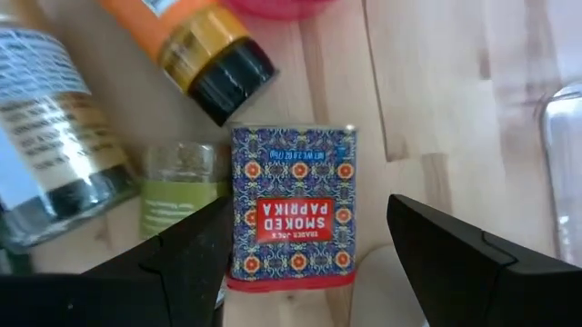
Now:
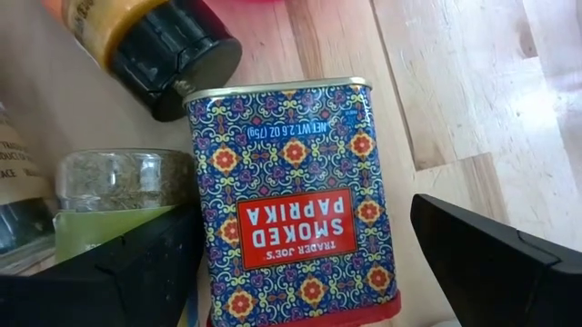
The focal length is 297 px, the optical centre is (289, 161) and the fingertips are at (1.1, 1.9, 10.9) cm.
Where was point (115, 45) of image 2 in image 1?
[197, 78]
